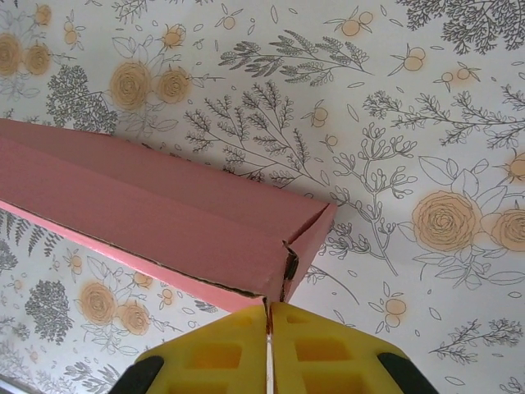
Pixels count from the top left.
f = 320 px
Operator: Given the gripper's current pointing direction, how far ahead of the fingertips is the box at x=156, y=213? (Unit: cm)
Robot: about 4.3 cm
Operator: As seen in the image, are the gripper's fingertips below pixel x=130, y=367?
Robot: no
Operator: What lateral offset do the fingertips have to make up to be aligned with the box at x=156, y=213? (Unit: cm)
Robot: left: 4.4 cm
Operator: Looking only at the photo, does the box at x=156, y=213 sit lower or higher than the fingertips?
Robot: higher
